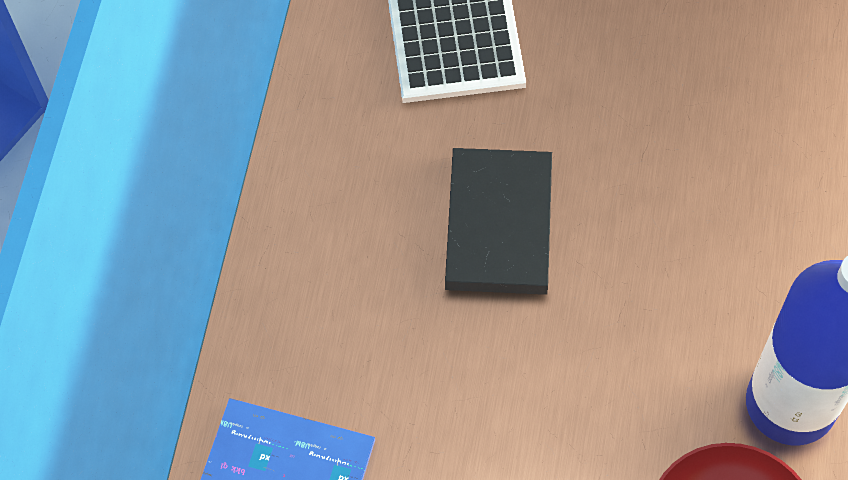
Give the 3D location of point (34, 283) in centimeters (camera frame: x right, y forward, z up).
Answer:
(-35.7, 155.2, -4.0)

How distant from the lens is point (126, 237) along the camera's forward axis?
1.835m

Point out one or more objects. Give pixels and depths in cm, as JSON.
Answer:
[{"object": "box", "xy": [499, 221], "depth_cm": 168.1}]

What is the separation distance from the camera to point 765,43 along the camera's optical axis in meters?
1.786

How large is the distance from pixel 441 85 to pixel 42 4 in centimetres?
111.8

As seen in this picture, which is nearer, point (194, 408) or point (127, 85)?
point (194, 408)

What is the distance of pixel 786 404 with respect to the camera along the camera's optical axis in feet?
4.976

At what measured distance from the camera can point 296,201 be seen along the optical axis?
5.645 feet

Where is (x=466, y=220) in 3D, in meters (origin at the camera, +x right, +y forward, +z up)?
(0.042, 1.682, 0.019)

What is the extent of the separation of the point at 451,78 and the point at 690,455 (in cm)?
47.2

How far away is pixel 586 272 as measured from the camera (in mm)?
1680

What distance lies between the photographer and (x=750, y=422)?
1610 mm

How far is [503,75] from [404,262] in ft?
0.753

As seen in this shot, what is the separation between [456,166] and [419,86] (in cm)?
10.5

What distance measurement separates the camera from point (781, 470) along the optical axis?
155.3 cm

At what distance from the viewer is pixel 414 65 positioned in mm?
1765

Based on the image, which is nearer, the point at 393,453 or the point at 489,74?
the point at 393,453
